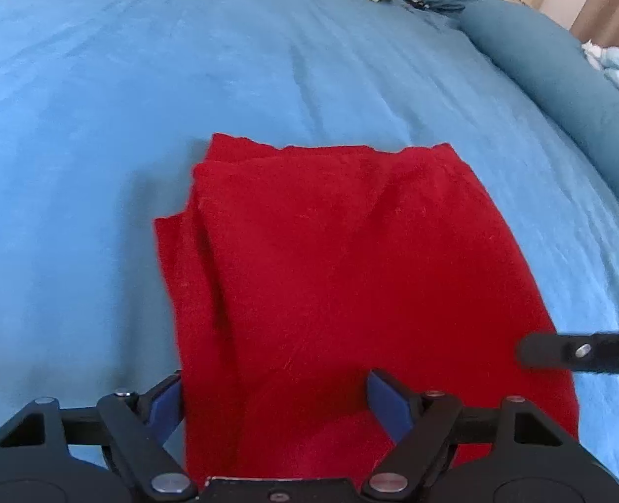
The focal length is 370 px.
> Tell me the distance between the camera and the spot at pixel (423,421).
3.2 in
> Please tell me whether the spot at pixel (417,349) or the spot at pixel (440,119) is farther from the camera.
The spot at pixel (440,119)
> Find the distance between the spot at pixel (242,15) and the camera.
17.2 in
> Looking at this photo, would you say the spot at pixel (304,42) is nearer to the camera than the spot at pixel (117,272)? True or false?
False
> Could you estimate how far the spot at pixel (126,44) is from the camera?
11.8 in
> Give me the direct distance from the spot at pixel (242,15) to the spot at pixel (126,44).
8.0 in
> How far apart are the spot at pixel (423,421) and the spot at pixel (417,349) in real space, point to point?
3.3 in
